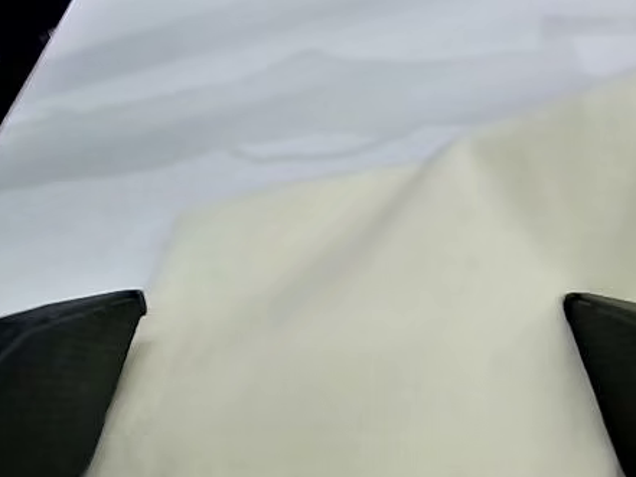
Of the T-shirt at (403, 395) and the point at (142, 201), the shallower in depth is the T-shirt at (403, 395).
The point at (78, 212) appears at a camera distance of 167 mm.
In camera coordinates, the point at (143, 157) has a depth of 185 mm.
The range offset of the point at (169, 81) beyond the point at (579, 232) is 133 mm.
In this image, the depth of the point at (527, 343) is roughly 86 mm.
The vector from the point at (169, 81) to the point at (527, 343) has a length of 214 mm.
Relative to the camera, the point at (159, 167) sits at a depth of 177 mm.
